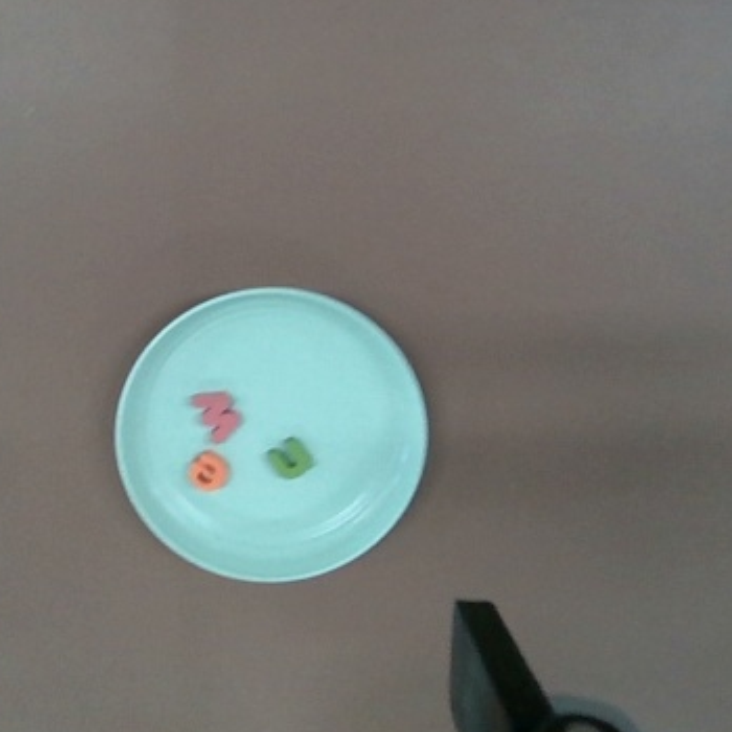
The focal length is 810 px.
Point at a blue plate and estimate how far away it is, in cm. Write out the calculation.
Location: (308, 371)
Edge pixels: (116, 435), (425, 435)
Span in the image = 425 - 116 = 309 px
Physical span ≈ 19.9 cm
Distance = focal length · physical span / span in the image = 810 · 19.9 / 309 = 52.2 cm
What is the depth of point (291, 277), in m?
0.522
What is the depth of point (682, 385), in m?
0.533
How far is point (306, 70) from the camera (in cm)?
49.5
